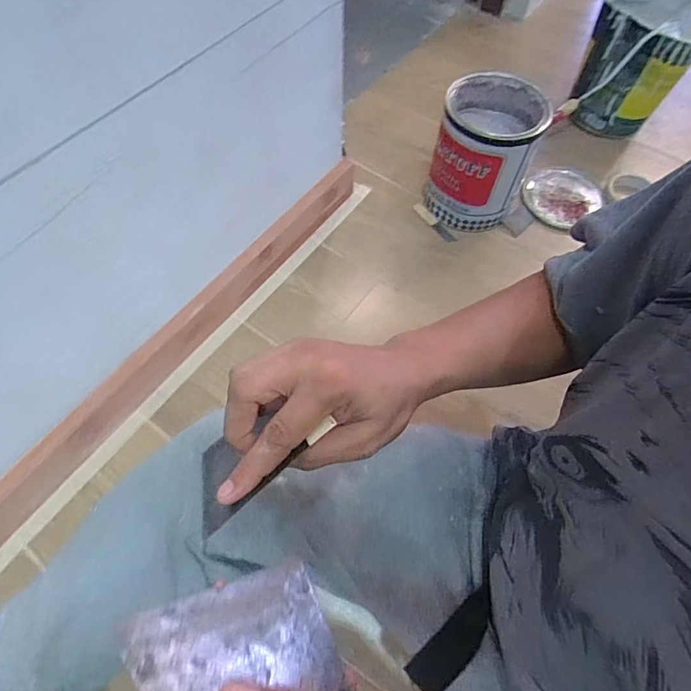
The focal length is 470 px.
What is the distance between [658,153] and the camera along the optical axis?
98.8 centimetres

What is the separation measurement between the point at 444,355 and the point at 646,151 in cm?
94.9

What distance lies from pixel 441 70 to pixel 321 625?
1127 mm

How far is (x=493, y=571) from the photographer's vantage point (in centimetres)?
40.1

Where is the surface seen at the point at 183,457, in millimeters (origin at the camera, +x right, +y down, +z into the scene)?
(-159, 109, 466)

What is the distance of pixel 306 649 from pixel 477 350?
22.7cm

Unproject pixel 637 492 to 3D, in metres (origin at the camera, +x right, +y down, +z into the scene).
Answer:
(0.180, 0.090, 0.296)

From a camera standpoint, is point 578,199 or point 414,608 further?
point 578,199

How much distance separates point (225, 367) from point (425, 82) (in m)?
0.792

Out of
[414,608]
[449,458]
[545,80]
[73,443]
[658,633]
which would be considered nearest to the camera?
[658,633]

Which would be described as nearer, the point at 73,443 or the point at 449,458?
the point at 449,458

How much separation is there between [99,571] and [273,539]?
176mm

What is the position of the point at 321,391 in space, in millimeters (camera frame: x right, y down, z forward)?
(-15, 27, 281)

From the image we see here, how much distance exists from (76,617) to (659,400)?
0.530m

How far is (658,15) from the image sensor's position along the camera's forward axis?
851 millimetres

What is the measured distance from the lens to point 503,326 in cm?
38.8

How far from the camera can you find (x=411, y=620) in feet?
1.329

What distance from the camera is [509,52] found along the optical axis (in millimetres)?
1131

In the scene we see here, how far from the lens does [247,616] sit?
0.831ft

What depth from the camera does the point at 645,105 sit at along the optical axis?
0.912m

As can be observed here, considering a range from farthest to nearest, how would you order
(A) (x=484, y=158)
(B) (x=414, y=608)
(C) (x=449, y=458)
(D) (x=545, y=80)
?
(D) (x=545, y=80)
(A) (x=484, y=158)
(C) (x=449, y=458)
(B) (x=414, y=608)

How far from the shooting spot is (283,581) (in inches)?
11.08
